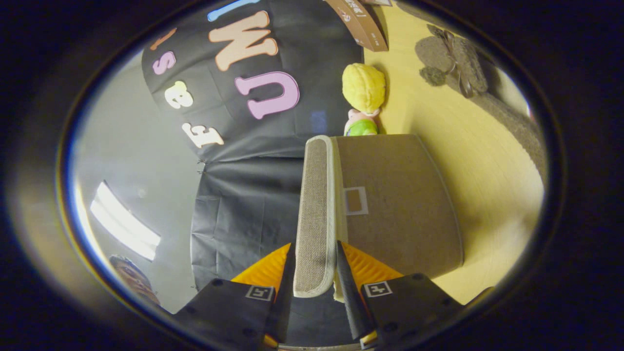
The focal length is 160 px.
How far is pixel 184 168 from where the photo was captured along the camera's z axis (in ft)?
3.679

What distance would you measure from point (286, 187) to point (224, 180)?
55.7 cm

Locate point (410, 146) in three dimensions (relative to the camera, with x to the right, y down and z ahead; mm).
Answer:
(158, -68, 230)

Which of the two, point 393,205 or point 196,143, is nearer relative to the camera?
point 393,205

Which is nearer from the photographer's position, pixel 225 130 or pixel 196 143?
pixel 225 130

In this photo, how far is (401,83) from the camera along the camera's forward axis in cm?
23.9

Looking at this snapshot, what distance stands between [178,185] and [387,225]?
5.241ft

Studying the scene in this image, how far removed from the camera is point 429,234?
144mm

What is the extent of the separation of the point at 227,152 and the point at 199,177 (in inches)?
19.59

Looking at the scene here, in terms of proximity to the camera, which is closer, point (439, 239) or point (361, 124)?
point (439, 239)

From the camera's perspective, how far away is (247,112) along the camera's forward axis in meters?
0.797

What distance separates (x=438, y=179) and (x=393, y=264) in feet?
0.511

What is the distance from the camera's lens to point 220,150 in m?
1.124

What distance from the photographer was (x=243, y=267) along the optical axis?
0.771 m

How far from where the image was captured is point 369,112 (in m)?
0.389

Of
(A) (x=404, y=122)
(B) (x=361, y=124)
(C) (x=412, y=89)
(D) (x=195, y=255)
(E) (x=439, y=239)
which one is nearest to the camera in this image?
(E) (x=439, y=239)

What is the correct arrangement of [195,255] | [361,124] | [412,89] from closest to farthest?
[412,89] → [361,124] → [195,255]

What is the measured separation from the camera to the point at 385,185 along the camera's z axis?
0.190 meters

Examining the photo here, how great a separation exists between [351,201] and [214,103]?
3.324 feet

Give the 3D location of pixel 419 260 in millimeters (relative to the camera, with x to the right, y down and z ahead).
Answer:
(115, 100, 129)

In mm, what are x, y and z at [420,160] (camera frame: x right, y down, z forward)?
(163, -38, 210)

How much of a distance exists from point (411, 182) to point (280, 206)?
818 mm

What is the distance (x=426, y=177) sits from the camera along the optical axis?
0.191 meters
